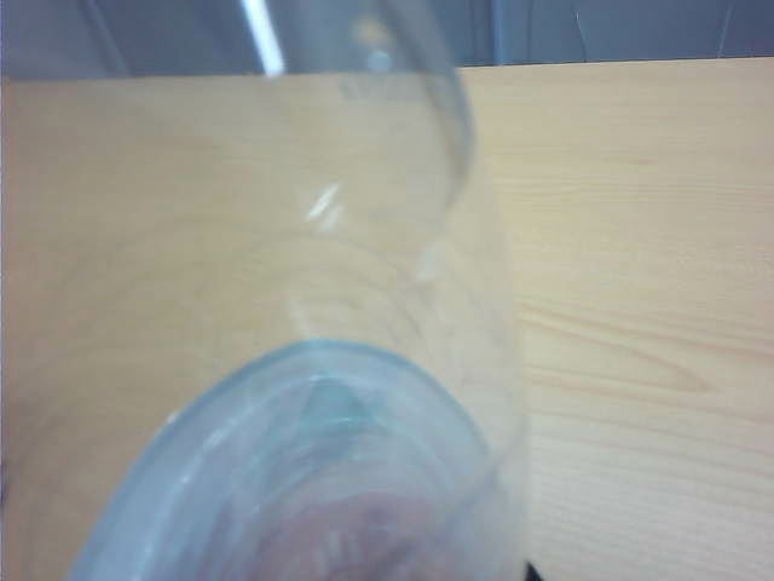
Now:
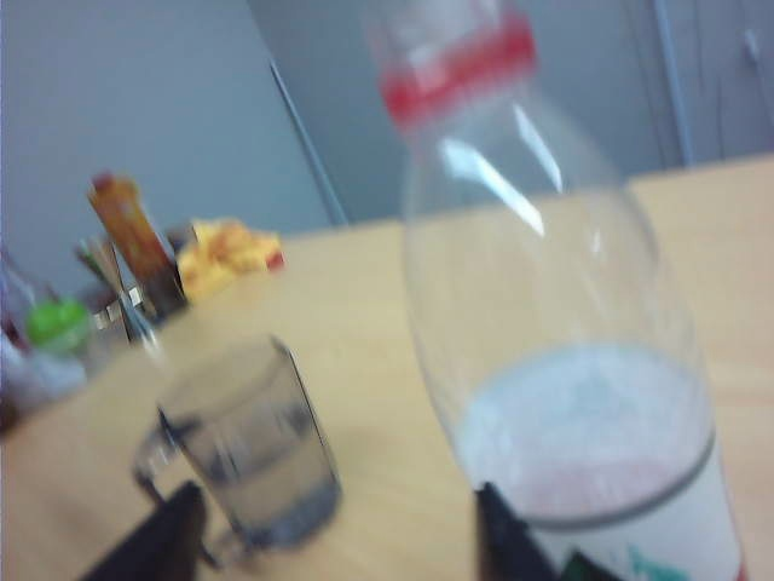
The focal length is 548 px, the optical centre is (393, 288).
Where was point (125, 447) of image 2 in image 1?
out of view
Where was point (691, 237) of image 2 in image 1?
[488, 151]
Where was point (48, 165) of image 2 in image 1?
out of view
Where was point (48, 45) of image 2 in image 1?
out of view
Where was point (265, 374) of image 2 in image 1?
out of view
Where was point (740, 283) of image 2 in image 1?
[531, 219]
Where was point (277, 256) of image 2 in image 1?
out of view
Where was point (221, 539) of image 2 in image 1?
out of view
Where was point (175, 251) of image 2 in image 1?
out of view
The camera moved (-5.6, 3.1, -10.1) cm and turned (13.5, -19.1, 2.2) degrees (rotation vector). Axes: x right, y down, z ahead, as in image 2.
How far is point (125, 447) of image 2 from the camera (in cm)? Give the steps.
In image 1: out of view, so can't triangulate
Depth by eye ≈ 54.4 cm
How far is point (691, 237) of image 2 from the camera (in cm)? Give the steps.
In image 1: (488, 151)
Lens distortion: small
Without the rotation = (488, 151) rotated by (-13.5, 19.1, -2.2) degrees = (686, 268)
Shift in y = 268 - 237 = 31 px
Pixels from centre = 268 - 288 = -20 px
Depth = (focal length * move down - pixels from centre * move ahead) / shift = (548 * 3.1 - (-20) * (-10.1)) / 31 = (1698.8 - 202) / 31 = 1496.8 / 31 = 48.3 cm
